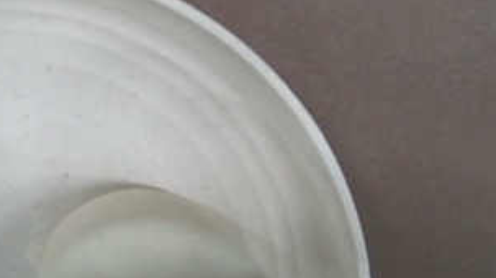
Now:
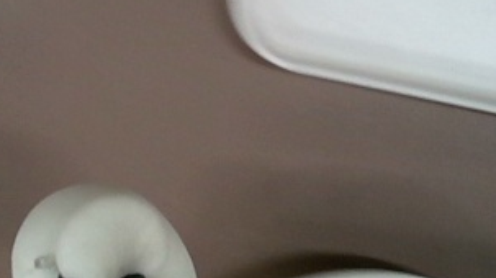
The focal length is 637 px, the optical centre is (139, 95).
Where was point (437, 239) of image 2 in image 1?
out of view
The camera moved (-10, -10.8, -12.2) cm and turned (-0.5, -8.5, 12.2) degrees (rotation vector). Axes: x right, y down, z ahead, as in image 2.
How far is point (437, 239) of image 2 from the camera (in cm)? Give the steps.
Same point in image 1: out of view, so can't triangulate
Depth ≈ 29.6 cm
